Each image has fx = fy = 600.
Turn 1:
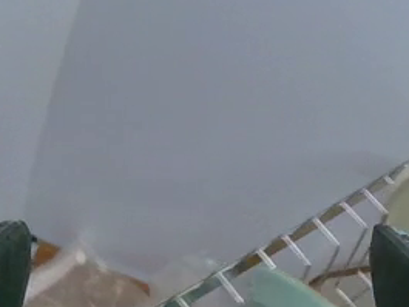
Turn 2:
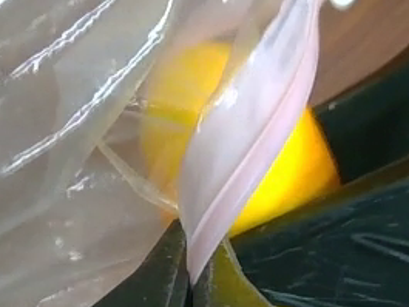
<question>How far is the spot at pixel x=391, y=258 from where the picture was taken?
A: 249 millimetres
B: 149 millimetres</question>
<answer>B</answer>
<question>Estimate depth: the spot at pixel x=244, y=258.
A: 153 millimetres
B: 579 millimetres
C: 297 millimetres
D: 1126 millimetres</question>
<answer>A</answer>
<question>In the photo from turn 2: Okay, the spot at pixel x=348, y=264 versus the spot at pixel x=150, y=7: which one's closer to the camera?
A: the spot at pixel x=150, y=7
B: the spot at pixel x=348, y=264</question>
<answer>B</answer>
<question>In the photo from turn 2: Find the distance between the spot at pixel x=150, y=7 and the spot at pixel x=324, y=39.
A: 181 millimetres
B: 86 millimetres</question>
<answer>A</answer>
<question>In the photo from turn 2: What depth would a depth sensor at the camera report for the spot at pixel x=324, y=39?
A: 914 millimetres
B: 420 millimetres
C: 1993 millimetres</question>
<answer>B</answer>
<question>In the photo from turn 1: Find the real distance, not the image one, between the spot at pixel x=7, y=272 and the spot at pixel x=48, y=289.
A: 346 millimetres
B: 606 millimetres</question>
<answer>B</answer>
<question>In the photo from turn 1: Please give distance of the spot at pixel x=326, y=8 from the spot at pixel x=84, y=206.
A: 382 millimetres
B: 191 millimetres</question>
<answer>A</answer>
